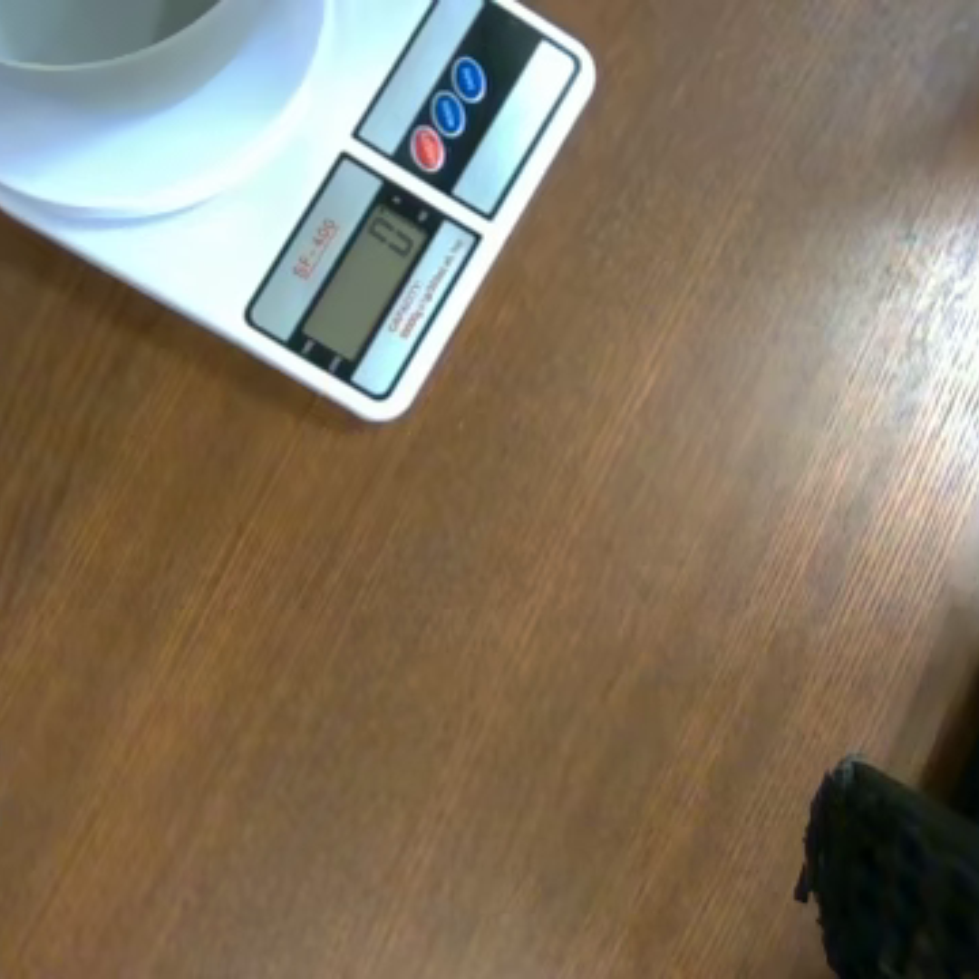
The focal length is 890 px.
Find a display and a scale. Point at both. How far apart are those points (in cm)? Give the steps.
Display: at (390, 243), depth: about 29.9 cm
Scale: at (297, 189), depth: about 29.6 cm
Gap in the image plane: about 3.6 cm
Depth gap = 29.9 - 29.6 = 0.3 cm
Total distance = sqrt(gap in the image plane^2 + depth gap^2) = sqrt(3.6^2 + 0.3^2) = 3.6 cm
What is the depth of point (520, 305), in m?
0.32
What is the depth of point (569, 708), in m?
0.30
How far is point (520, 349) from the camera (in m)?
0.31
